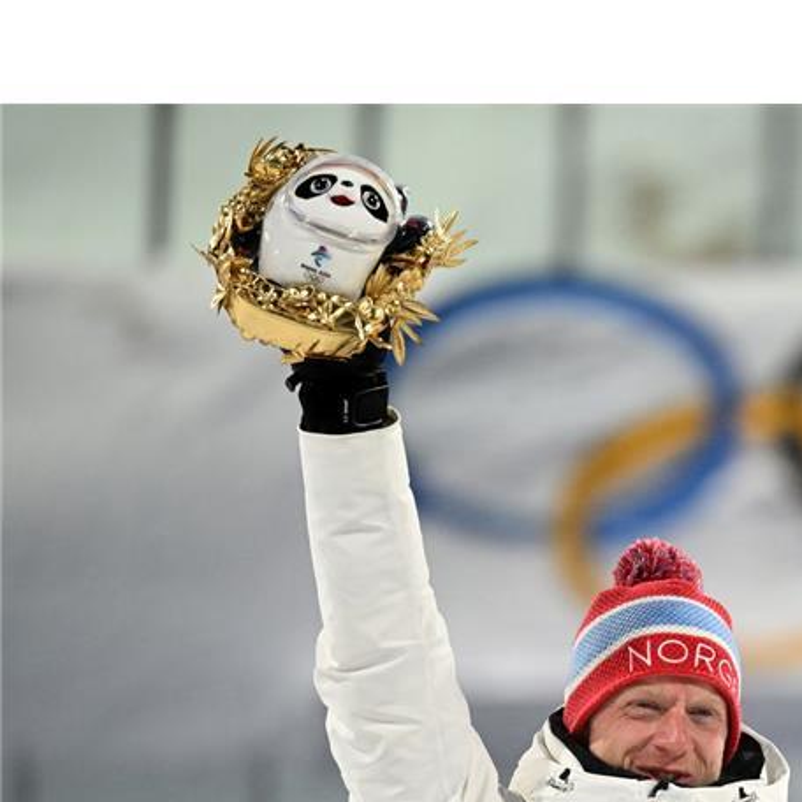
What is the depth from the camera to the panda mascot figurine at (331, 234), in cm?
2818.0
